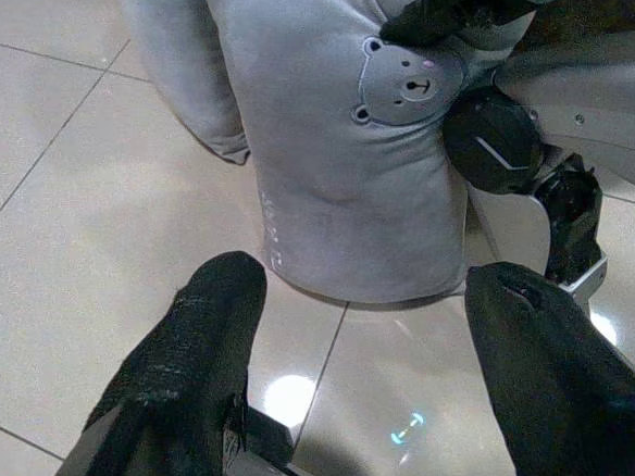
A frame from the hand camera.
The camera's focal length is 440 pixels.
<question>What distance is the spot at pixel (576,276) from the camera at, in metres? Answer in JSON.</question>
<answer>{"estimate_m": 0.403}</answer>
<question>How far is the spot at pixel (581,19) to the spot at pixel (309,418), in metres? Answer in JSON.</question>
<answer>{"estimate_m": 0.523}</answer>
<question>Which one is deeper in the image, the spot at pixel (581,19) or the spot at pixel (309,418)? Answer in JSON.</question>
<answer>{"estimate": "spot at pixel (309,418)"}</answer>
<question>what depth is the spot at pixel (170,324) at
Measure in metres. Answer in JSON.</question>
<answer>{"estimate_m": 0.069}</answer>
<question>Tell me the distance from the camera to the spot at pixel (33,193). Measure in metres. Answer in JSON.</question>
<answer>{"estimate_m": 0.730}</answer>
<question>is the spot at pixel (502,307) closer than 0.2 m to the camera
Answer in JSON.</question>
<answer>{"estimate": true}</answer>
